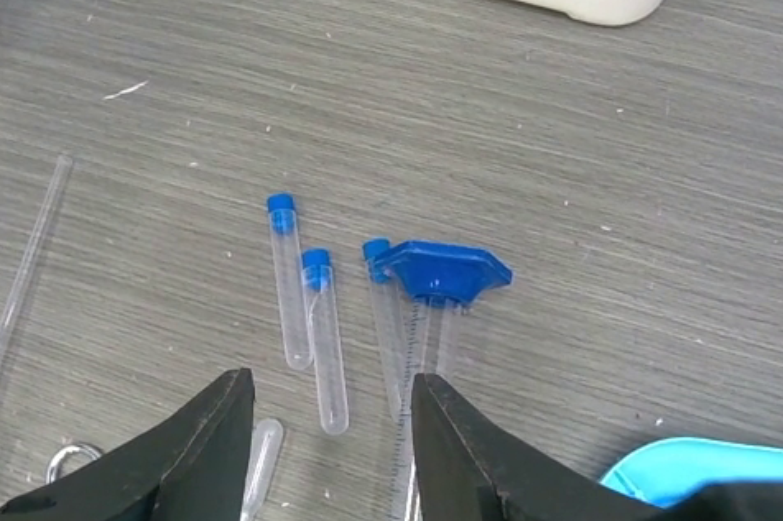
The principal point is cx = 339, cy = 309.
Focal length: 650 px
Operator: Along the camera axes (x forward, y left, z up), how far is the blue-capped test tube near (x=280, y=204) from the camera in each direction? Give signed values in mm.
Robot: (308, 28, 50)
